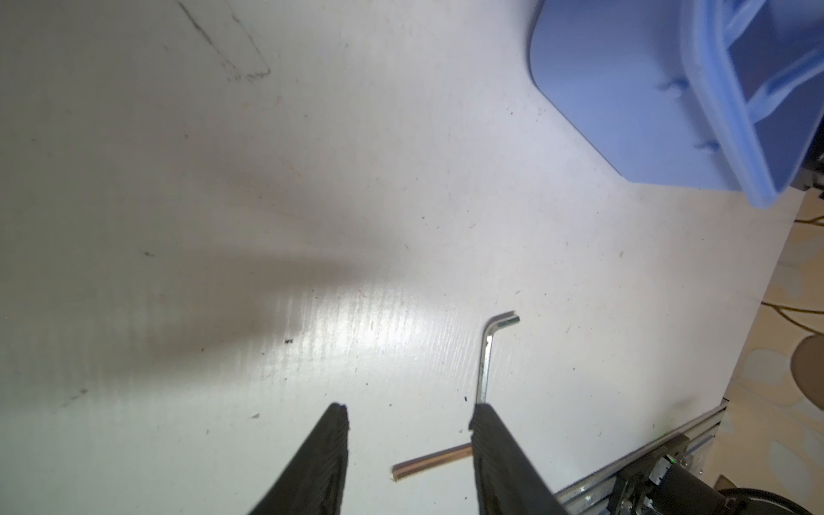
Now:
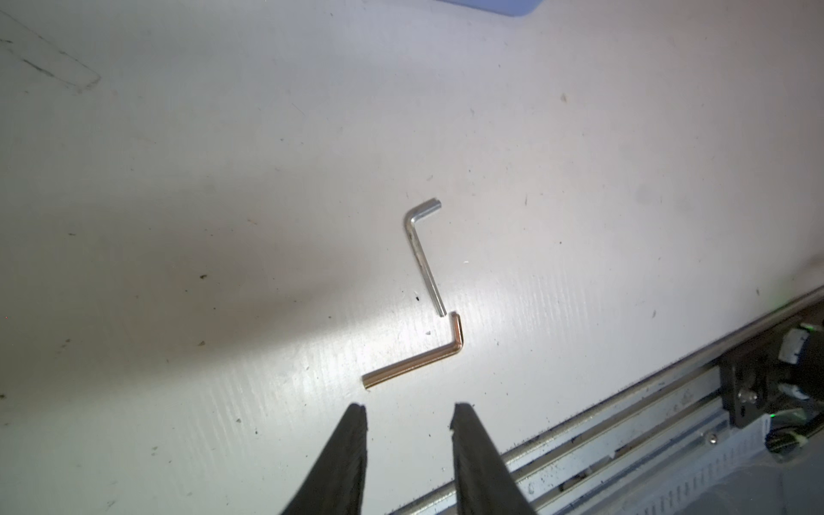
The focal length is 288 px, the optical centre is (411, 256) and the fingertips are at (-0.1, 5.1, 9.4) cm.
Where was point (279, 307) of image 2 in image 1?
[349, 388]
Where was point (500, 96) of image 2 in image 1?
[588, 238]
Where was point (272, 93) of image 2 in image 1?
[433, 167]
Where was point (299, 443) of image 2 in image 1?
out of view
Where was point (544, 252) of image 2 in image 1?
[562, 374]
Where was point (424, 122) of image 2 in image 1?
[533, 241]
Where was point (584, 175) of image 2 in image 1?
[608, 319]
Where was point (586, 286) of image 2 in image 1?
[573, 406]
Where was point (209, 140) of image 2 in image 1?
[356, 193]
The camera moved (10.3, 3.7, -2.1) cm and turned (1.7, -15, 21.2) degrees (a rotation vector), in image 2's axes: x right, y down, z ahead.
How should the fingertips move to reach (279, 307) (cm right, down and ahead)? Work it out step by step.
Match in image 1: (349, 388)
Lens distortion: small
Without the rotation = (349, 388) rotated by (-1.7, 15, -21.2) degrees = (477, 398)
Parallax in x = 477 - 279 = 198 px
Pixels from centre = 477 - 411 = 66 px
Depth = (focal length * move right - pixels from centre * move ahead) / parallax = (288 * 10.3 - 66 * (-2.1)) / 198 = (2966.4 - (-138.6)) / 198 = 3105 / 198 = 15.7 cm
Right of the camera ≈ -7.2 cm
Down from the camera ≈ 2.6 cm
Offset = (right, down, depth) - fingertips = (-7.2, 2.6, 15.7) - (-0.1, 5.1, 9.4) = (-7.1, -2.5, 6.3) cm
If I closed now, would that point be between the fingertips? no
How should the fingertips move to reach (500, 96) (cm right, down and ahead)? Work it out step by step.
Match in image 1: (588, 238)
Lens distortion: small
Without the rotation = (588, 238) rotated by (-1.7, 15, -21.2) degrees = (689, 151)
Parallax in x = 689 - 500 = 189 px
Pixels from centre = 689 - 411 = 278 px
Depth = (focal length * move right - pixels from centre * move ahead) / parallax = (288 * 10.3 - 278 * (-2.1)) / 189 = (2966.4 - (-583.8)) / 189 = 3550.2 / 189 = 18.8 cm
Right of the camera ≈ 5.9 cm
Down from the camera ≈ -9.8 cm
Offset = (right, down, depth) - fingertips = (5.9, -9.8, 18.8) - (-0.1, 5.1, 9.4) = (6.0, -14.9, 9.4) cm
If I closed now, would that point be between the fingertips? no
